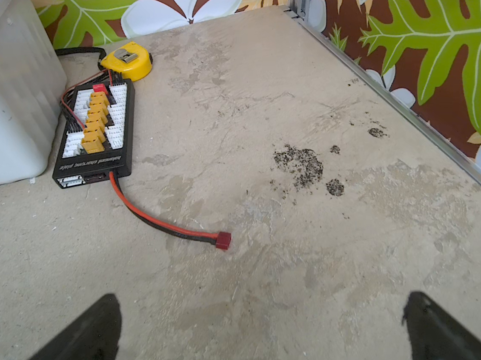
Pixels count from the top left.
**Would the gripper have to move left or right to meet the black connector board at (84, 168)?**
Left

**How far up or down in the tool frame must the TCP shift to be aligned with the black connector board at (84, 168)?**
5.7 cm down

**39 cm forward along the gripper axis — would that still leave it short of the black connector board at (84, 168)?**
No

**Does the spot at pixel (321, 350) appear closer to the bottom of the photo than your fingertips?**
Yes

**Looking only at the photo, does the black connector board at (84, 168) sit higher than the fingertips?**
Yes

